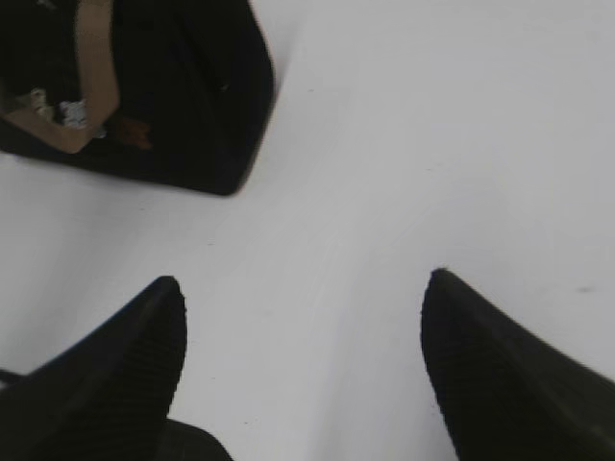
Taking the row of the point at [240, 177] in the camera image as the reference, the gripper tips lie below it.
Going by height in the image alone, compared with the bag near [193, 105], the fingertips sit lower.
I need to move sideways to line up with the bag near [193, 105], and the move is 3.2 inches left.
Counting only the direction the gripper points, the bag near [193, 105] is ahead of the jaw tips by 10.7 inches.
